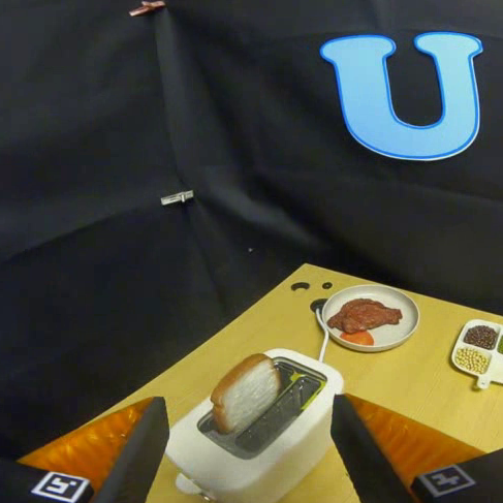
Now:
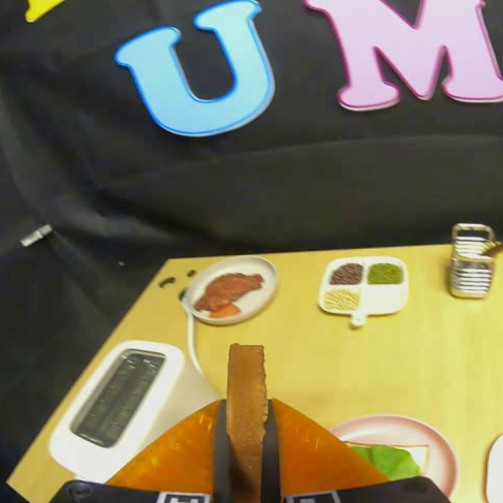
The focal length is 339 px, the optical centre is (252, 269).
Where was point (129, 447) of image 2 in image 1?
[264, 463]
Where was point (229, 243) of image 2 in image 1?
[370, 266]
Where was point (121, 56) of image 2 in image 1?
[327, 50]
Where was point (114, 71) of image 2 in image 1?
[315, 63]
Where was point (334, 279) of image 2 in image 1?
[468, 337]
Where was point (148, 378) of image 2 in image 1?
[302, 395]
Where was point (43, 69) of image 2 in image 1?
[235, 38]
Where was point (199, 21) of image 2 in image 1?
[420, 42]
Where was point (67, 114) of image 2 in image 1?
[251, 90]
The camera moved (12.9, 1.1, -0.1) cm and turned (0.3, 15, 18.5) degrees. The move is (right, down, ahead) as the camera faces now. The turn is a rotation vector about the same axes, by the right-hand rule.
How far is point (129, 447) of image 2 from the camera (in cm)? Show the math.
In image 1: (264, 463)
Lens distortion: too large to triangulate
Depth ≈ 27.0 cm
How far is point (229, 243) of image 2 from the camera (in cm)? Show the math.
In image 1: (370, 266)
Lens distortion: too large to triangulate
Depth ≈ 86.2 cm
